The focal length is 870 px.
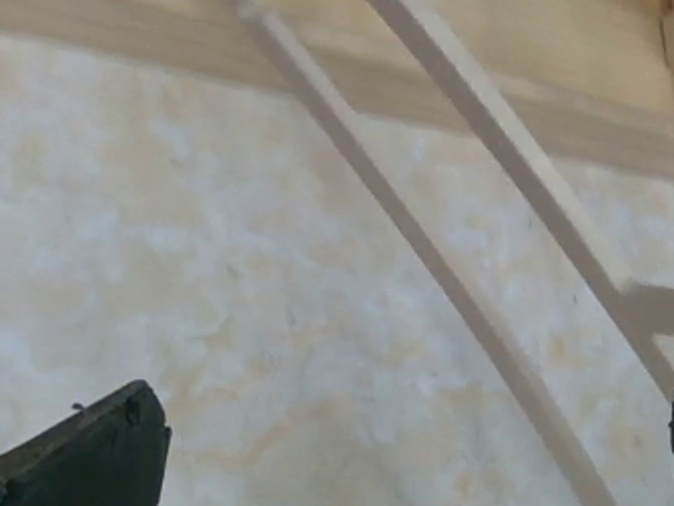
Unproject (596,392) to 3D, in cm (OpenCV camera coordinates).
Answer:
(16.3, 8.7, 52.6)

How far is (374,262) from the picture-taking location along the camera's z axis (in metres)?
0.491

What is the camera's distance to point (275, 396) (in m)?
0.438

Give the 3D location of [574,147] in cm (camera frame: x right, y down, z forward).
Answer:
(16.0, -7.0, 57.1)

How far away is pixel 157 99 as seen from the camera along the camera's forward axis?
468 mm

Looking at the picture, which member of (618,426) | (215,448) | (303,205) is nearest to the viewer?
(215,448)

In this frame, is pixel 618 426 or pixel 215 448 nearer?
pixel 215 448

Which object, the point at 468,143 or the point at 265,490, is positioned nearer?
the point at 265,490

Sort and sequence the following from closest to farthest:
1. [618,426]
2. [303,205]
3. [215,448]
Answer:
[215,448]
[303,205]
[618,426]

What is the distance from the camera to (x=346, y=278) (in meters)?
0.480

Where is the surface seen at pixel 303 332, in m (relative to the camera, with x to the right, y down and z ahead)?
(-0.016, 0.042, 0.457)

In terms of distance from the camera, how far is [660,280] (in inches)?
23.07

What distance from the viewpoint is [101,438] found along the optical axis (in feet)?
0.398

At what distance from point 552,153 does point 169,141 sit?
259 mm

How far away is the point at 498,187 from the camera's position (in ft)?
1.798

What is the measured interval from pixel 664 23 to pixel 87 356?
1.673ft

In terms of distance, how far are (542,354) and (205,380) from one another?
0.690 ft

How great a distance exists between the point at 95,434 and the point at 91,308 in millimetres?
307

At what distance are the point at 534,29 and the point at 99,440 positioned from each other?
548 millimetres

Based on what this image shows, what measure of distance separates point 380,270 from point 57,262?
0.171m

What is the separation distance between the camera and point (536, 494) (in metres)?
0.483

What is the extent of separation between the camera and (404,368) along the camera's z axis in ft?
1.557
